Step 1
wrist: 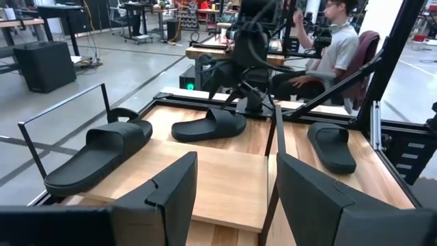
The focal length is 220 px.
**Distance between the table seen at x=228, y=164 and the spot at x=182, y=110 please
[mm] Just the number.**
399

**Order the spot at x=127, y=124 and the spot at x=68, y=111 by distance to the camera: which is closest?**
spot at x=127, y=124

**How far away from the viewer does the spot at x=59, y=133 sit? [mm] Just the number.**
2225

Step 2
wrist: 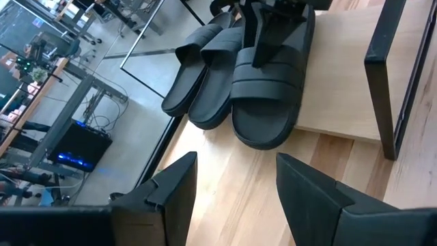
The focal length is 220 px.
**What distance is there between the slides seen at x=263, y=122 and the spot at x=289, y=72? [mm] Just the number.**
74

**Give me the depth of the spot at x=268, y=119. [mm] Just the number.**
308

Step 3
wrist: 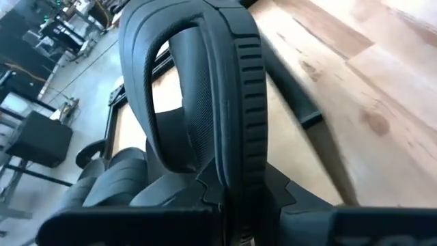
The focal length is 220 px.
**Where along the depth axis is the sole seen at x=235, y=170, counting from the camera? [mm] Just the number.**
73

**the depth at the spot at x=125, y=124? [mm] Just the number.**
589

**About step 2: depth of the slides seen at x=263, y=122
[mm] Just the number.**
312

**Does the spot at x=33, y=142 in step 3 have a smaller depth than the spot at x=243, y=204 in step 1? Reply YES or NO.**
NO

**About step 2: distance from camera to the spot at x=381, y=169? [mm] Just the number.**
261

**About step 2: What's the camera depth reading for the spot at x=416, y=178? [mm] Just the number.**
239

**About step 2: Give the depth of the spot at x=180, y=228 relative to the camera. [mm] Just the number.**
76

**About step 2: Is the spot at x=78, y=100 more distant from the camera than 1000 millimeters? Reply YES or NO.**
YES

